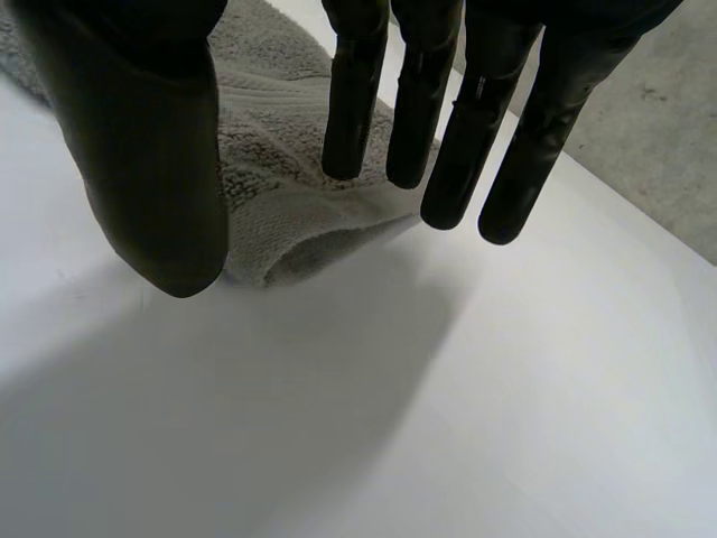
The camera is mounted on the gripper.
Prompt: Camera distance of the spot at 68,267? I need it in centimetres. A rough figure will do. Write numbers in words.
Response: Eleven centimetres

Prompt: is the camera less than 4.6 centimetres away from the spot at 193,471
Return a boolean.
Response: False

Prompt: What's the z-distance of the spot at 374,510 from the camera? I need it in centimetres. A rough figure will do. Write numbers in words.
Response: Eleven centimetres

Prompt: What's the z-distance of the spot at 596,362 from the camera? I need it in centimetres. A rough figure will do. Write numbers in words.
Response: Twenty-one centimetres

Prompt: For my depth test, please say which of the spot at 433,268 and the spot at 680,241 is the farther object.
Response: The spot at 680,241

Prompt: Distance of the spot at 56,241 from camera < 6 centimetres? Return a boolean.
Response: False

